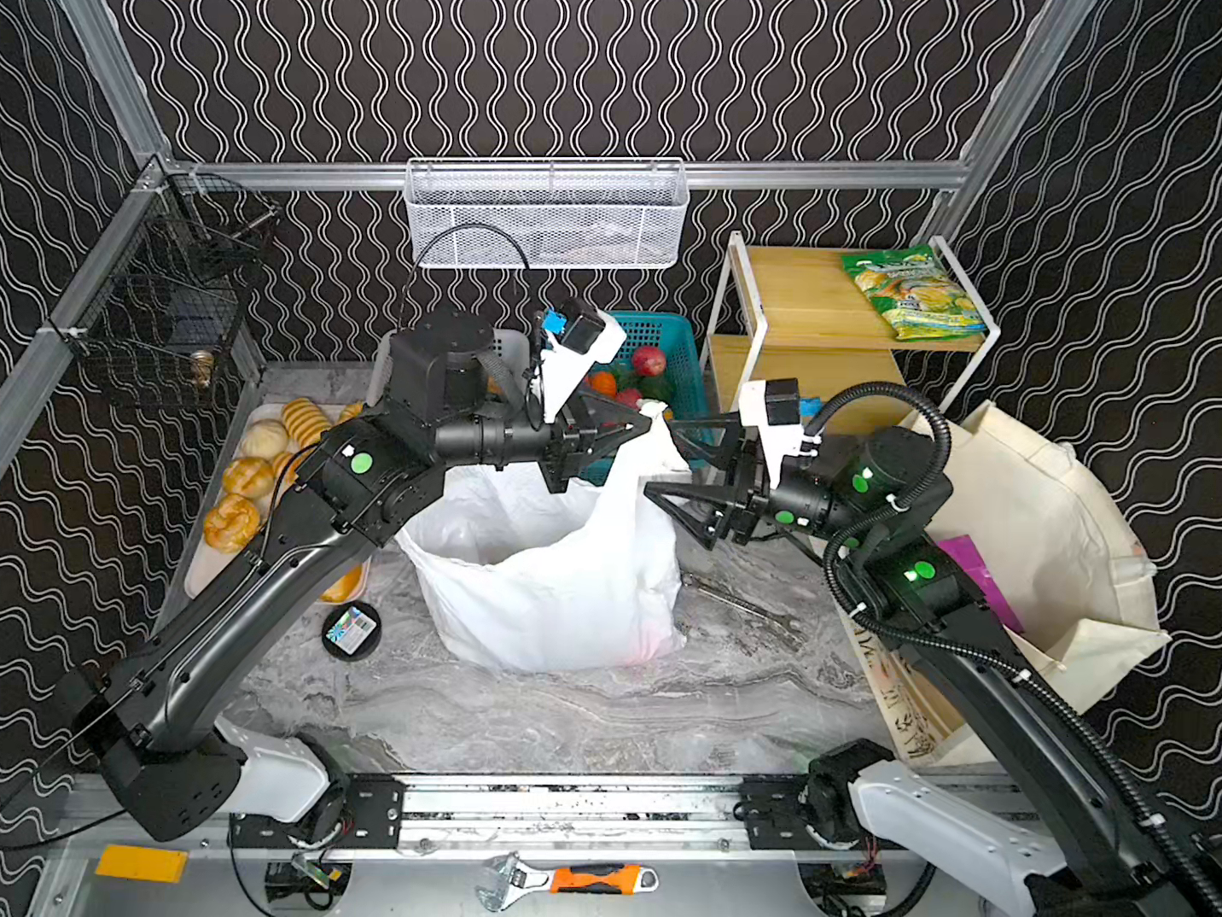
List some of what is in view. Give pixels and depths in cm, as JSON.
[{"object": "green yellow snack bag", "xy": [919, 300], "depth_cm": 80.1}]
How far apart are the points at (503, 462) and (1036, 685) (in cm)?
41.8
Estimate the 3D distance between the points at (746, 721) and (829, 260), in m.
0.636
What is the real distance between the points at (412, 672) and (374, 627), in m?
0.082
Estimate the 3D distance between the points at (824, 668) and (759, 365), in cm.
42.5
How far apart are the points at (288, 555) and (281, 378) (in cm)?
89.0
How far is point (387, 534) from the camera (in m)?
0.466
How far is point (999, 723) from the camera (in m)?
0.458
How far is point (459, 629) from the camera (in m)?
0.775
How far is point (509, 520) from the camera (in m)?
0.839
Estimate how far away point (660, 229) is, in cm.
88.5
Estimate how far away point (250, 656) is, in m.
0.427
